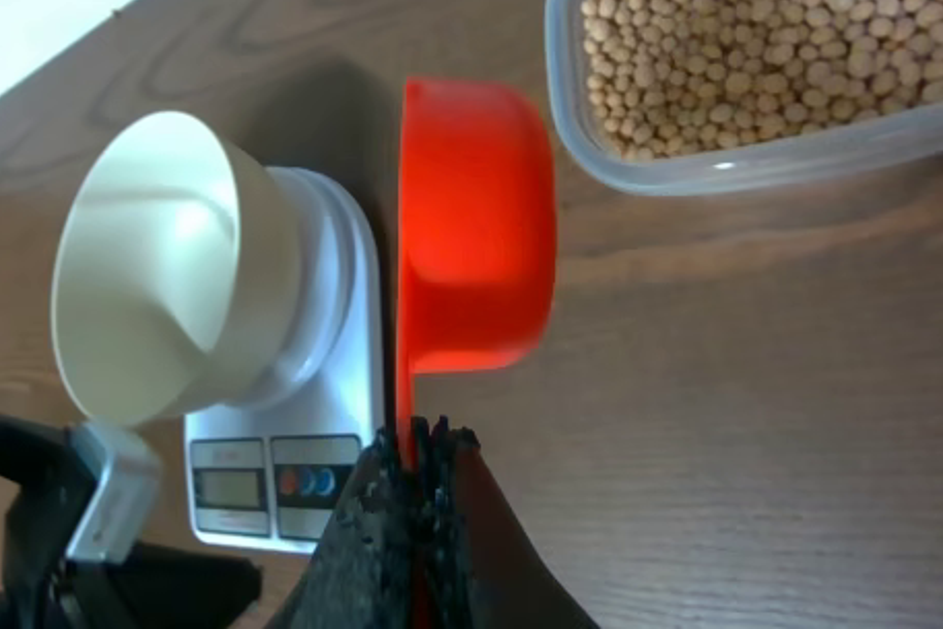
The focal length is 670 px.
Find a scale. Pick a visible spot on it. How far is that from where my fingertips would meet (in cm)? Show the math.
Where the fingertips would meet: pixel (398, 501), depth ≈ 9.5 cm
Scale: pixel (275, 444), depth ≈ 37.6 cm
Ahead = object depth − fingertip depth = 37.6 − 9.5 = 28.1 cm
Right of the fingertips ≈ -7.0 cm
Down from the fingertips ≈ 7.2 cm
Total distance = √(ahead² + right² + down²) = √(28.1² + (-7.0)² + 7.2²) = 29.8 cm
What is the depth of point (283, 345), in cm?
35.6
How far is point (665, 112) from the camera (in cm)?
24.6
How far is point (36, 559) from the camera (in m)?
0.245
